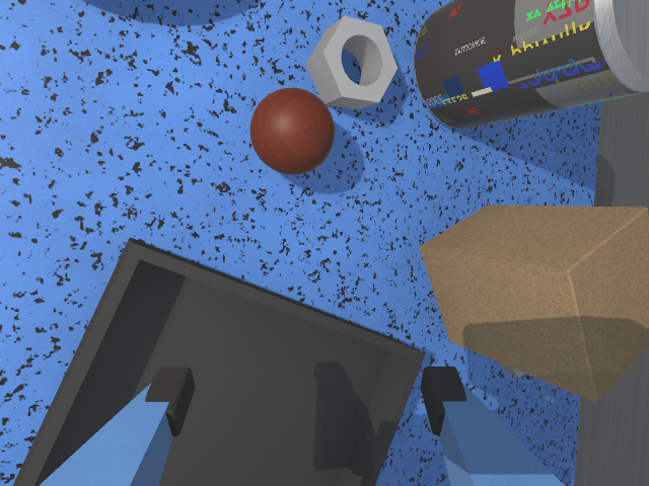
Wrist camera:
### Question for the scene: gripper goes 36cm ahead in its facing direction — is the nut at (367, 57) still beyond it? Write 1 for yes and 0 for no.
0

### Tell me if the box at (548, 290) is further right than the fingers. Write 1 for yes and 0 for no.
1

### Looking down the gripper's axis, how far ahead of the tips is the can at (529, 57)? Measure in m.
~0.115m.

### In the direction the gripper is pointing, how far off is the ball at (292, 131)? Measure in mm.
~93mm.

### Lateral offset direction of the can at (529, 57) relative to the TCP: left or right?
Right.

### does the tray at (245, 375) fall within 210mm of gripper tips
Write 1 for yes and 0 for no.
1

